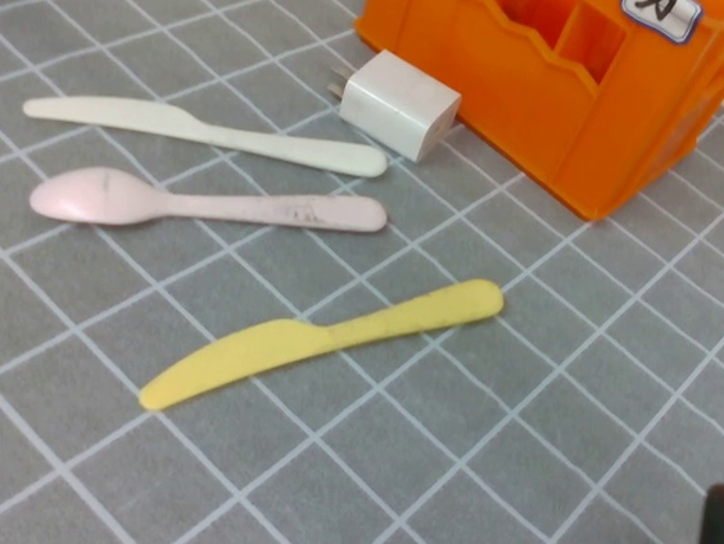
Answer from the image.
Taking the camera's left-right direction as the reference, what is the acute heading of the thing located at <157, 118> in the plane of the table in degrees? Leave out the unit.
0
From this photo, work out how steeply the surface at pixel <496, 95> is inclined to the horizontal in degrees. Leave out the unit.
89
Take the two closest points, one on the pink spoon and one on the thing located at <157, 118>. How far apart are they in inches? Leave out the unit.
1.0
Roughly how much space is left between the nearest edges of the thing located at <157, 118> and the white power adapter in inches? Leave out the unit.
0.4
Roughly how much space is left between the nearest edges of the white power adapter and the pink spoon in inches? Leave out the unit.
1.9
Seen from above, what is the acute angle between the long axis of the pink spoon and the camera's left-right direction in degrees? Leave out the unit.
8
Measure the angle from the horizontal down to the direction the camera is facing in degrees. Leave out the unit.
47
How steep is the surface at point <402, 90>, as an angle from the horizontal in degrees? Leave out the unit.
4
